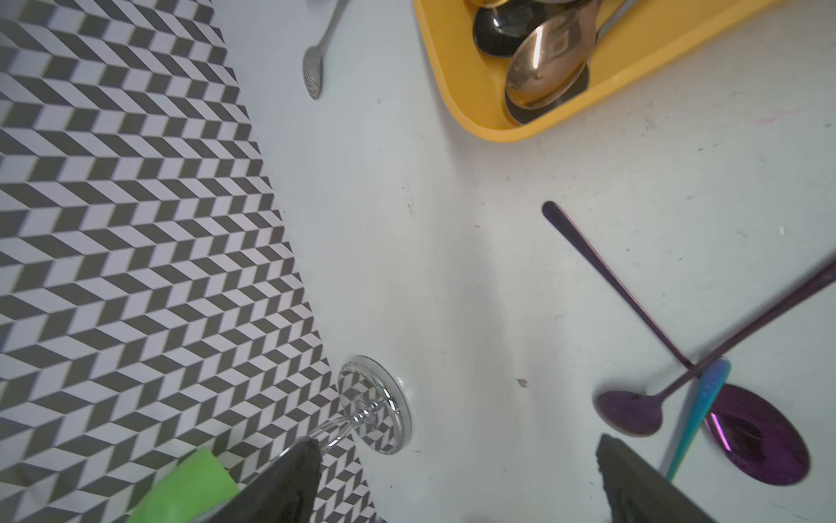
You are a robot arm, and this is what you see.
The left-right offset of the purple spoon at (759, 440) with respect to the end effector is 18.8 centimeters right.
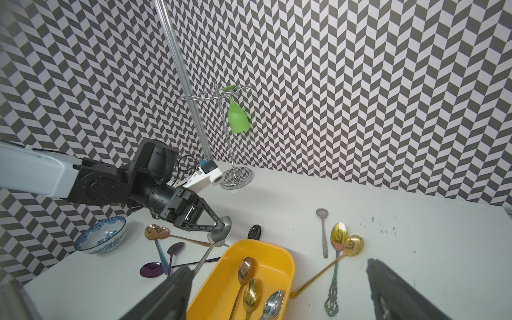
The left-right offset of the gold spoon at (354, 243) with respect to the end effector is 19.8 centimeters right.
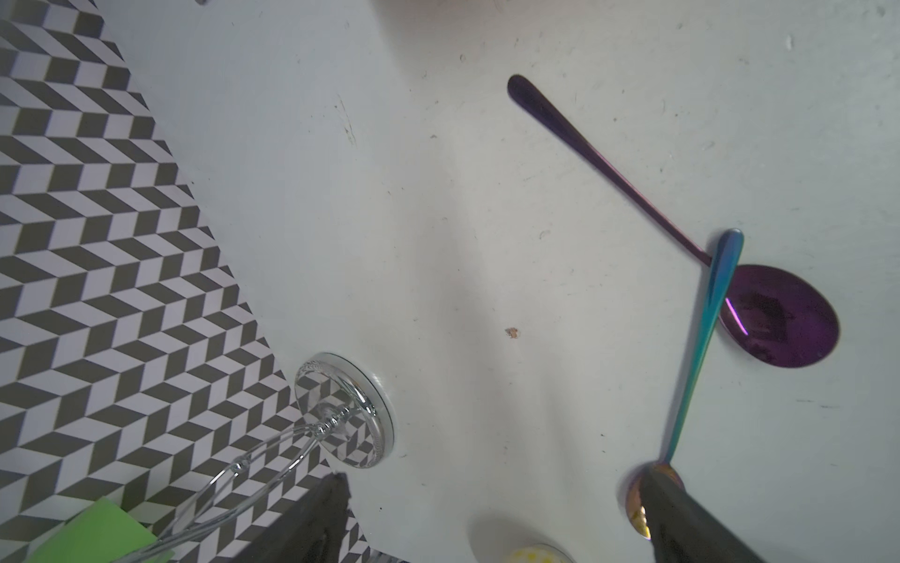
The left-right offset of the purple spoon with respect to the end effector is 15.2 centimeters right.
